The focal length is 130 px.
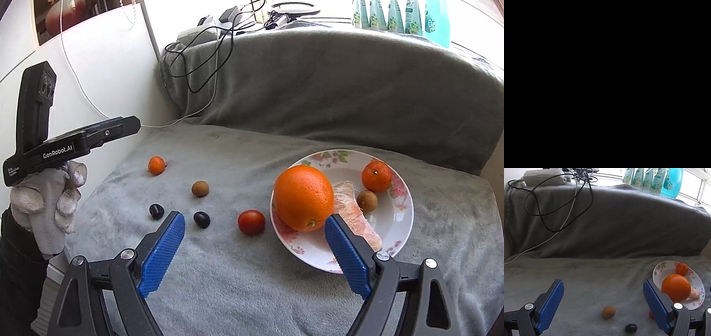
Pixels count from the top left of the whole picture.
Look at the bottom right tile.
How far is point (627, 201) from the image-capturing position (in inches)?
12.26

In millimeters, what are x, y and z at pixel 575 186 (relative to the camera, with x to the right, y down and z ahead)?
(-82, -172, 286)

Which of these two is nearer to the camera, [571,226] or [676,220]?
[571,226]

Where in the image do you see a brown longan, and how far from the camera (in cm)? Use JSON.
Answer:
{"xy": [608, 311], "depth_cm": 22.3}

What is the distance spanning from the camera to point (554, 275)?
290 millimetres

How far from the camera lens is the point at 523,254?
31.9 centimetres

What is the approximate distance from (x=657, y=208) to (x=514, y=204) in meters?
0.41

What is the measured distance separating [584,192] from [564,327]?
1.006 ft

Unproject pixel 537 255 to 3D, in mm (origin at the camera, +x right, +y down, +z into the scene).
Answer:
(-214, 13, 342)

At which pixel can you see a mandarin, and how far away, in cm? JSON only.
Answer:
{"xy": [682, 269], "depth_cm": 31.7}

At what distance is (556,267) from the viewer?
31.2 cm

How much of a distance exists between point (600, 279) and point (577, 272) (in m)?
0.06

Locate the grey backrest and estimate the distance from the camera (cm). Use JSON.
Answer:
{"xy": [616, 226], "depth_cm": 34.8}

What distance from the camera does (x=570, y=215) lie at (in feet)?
1.01

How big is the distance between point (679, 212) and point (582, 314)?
0.41 meters

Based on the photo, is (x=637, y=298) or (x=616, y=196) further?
(x=616, y=196)

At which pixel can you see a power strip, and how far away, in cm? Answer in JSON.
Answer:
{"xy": [542, 175], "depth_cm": 25.9}

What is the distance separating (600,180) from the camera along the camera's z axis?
81.3 cm

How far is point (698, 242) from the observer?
0.45 meters

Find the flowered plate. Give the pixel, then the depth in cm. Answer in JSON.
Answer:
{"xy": [658, 272], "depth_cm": 32.8}

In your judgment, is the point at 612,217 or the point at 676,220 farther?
the point at 676,220

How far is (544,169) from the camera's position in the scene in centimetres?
27.3
